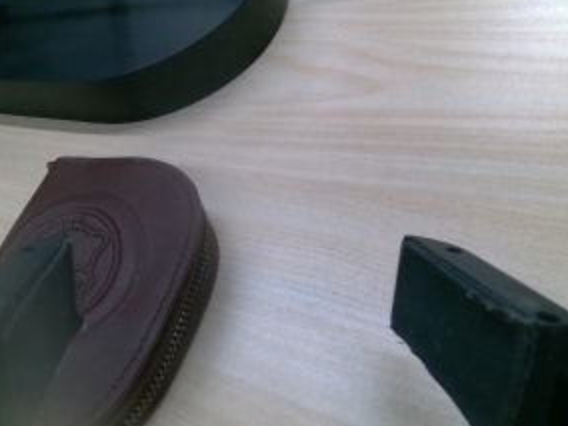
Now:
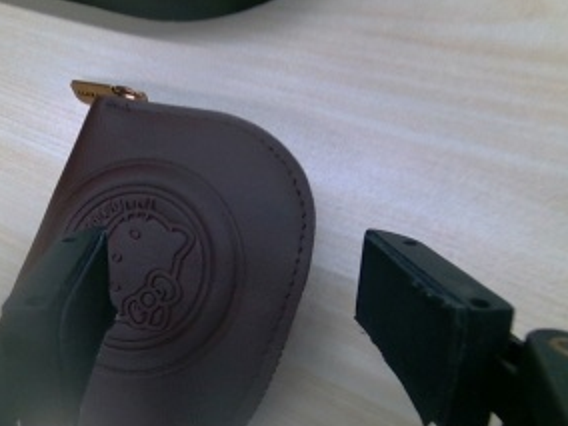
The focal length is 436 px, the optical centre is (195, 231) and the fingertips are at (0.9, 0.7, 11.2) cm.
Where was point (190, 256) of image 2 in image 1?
[103, 253]
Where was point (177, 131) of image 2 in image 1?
[107, 171]
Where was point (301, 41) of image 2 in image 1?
[215, 123]
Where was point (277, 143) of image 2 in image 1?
[179, 171]
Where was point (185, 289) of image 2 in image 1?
[96, 278]
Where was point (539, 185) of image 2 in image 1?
[394, 196]
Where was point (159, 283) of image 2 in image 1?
[77, 275]
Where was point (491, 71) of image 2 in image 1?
[348, 126]
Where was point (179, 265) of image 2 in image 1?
[94, 260]
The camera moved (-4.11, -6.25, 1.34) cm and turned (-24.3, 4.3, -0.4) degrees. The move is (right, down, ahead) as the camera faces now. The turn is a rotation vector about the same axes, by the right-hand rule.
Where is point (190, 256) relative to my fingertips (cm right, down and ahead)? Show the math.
Match in image 1: (103, 253)
Lens distortion: small
Corrected for the turn = (103, 253) rotated by (24.3, -4.3, 0.4) degrees = (60, 58)
Disparity in y = 58 − 256 = -198 px
Pixels from centre = 58 − 231 = -173 px
Depth = (focal length × move down − pixels from centre × move ahead) ÷ disparity = (436 × (-6.25) − (-173) × 1.34) ÷ (-198) = (-2725 − (-231.82)) ÷ (-198) = -2493.18 ÷ (-198) = 12.6 cm
Right of the camera = (x − centre x) × depth ÷ focal length = (190 − 195) × 12.6 ÷ 436 = -0.1 cm
Down from the camera = (y − centre y) × depth ÷ focal length = (256 − 231) × 12.6 ÷ 436 = 0.7 cm
Offset = (right, down, depth) − fingertips = (-0.1, 0.7, 12.6) − (0.9, 0.7, 11.2) = (-1.0, 0.0, 1.4) cm
Between the fingers? maybe
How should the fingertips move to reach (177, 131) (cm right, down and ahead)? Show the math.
Match in image 1: (107, 171)
Lens distortion: small
Corrected for the turn = (107, 171) rotated by (24.3, -4.3, 0.4) degrees = (55, -48)
Disparity in y = -48 − 131 = -179 px
Pixels from centre = -48 − 231 = -279 px
Depth = (focal length × move down − pixels from centre × move ahead) ÷ disparity = (436 × (-6.25) − (-279) × 1.34) ÷ (-179) = (-2725 − (-373.86)) ÷ (-179) = -2351.14 ÷ (-179) = 13.1 cm
Right of the camera = (x − centre x) × depth ÷ focal length = (177 − 195) × 13.1 ÷ 436 = -0.5 cm
Down from the camera = (y − centre y) × depth ÷ focal length = (131 − 231) × 13.1 ÷ 436 = -3.0 cm
Offset = (right, down, depth) − fingertips = (-0.5, -3.0, 13.1) − (0.9, 0.7, 11.2) = (-1.4, -3.7, 1.9) cm
Between the fingers? no
